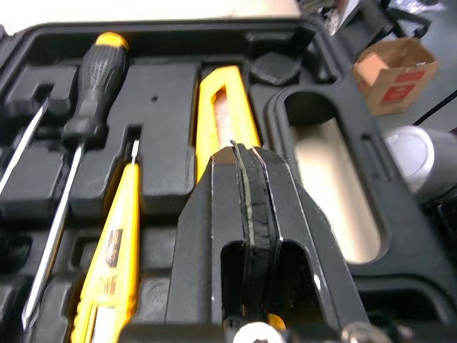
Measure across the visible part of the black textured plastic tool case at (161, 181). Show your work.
Real span ≈ 16.0 cm
Edge pixels: (8, 181), (402, 181)
Apparent span = 402 − 8 = 394 px
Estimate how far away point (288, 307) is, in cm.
6.0
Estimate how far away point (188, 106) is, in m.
0.141
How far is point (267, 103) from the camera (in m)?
0.141
